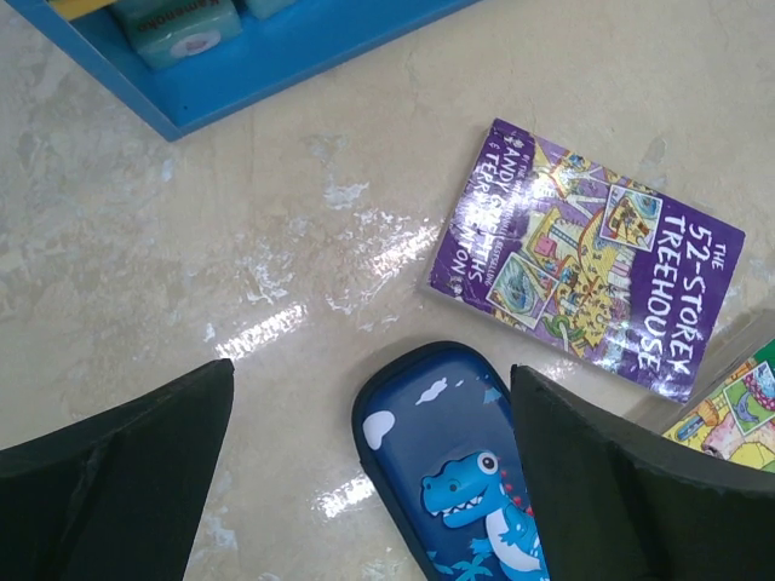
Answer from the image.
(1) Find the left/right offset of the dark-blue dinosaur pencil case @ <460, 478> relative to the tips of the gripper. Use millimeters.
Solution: right by 48
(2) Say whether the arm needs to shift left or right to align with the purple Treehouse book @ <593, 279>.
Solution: right
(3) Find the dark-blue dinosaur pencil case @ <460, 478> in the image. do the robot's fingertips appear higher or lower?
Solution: higher
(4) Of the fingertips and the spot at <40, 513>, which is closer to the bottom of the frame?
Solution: the spot at <40, 513>
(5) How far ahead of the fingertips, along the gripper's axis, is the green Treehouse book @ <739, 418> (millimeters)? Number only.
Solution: 67
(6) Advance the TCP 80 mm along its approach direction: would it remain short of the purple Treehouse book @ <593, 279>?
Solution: yes
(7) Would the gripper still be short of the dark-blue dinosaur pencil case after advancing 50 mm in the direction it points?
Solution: no
